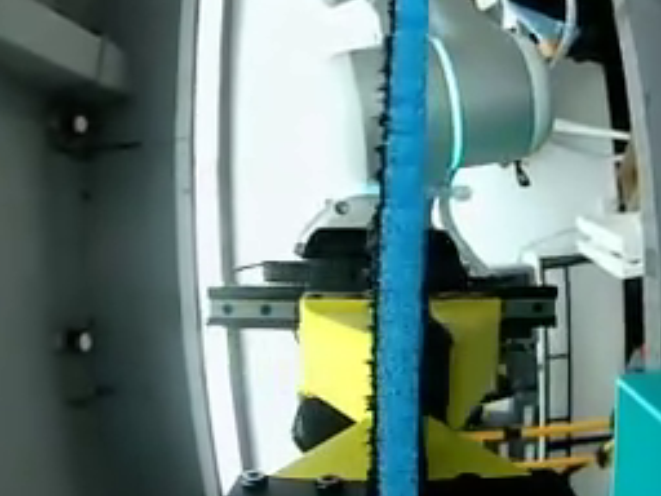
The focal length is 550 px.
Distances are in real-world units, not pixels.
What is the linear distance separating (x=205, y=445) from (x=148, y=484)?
23.54 inches

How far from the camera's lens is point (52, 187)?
9.484ft

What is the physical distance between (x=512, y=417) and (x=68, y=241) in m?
2.66

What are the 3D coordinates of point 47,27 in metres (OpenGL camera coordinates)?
(-1.477, 1.076, -2.353)

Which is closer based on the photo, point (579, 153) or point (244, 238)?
point (579, 153)

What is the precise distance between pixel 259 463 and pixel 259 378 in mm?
595

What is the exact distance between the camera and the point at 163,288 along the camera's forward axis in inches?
123.75

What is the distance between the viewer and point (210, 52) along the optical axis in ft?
10.11

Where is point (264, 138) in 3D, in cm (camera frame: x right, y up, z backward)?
(-41.5, 67.2, -332.3)

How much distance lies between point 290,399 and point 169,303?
943 mm

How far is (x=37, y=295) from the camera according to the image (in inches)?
107.00

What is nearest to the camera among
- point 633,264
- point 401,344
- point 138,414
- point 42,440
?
point 401,344

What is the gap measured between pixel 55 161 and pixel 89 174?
0.31m

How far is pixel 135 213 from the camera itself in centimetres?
316.4

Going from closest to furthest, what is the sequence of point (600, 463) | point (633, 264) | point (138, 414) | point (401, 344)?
point (401, 344) < point (633, 264) < point (600, 463) < point (138, 414)

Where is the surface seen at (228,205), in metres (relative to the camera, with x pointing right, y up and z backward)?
(-0.641, 0.259, -3.374)

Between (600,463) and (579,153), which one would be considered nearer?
(600,463)

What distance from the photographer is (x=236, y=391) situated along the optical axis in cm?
338.6

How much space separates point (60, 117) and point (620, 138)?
10.396ft

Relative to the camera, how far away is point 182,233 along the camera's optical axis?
3.01 meters

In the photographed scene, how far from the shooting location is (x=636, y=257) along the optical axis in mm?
2095

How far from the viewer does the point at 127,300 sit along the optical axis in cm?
317.0
